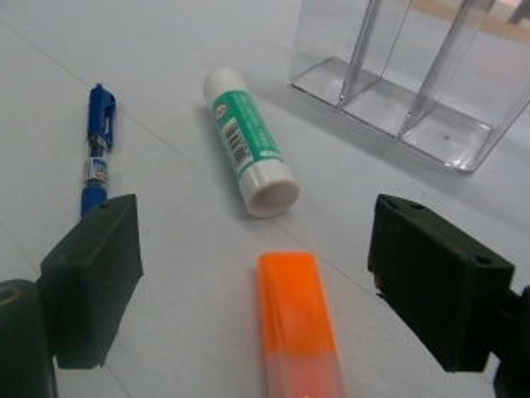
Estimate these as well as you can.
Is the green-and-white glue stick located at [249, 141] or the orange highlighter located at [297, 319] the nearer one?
The orange highlighter
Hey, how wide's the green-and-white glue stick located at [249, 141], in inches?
0.9 in
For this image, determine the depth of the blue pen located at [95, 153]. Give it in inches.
7.5 in
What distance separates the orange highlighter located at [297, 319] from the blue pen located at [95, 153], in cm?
13.1 cm
